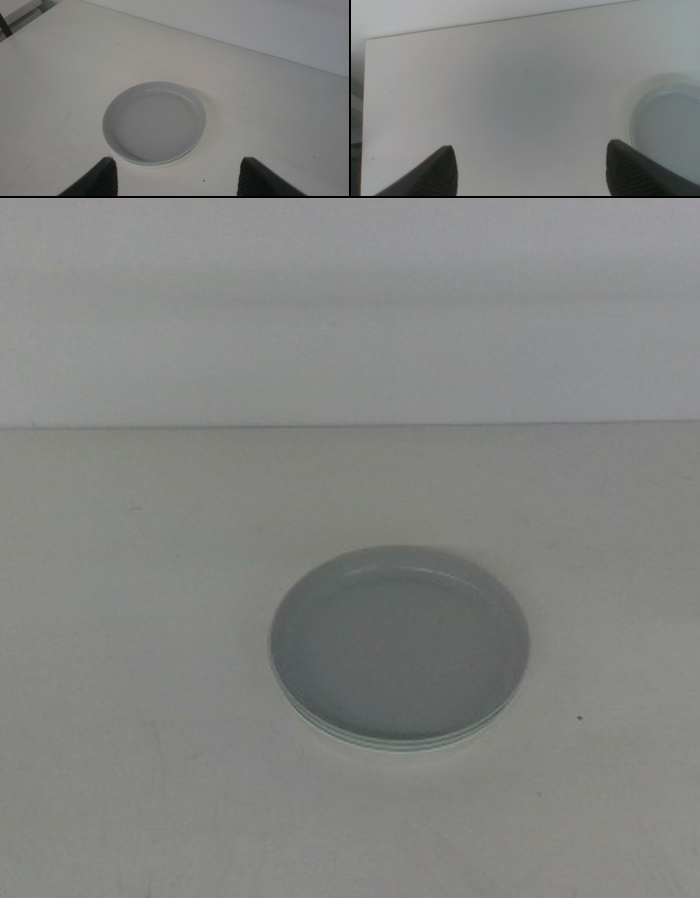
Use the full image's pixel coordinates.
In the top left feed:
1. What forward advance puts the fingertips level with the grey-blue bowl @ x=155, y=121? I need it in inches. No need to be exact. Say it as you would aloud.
Fourteen inches.
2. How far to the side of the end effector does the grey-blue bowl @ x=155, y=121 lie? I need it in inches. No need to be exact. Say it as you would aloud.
Left by one inch.
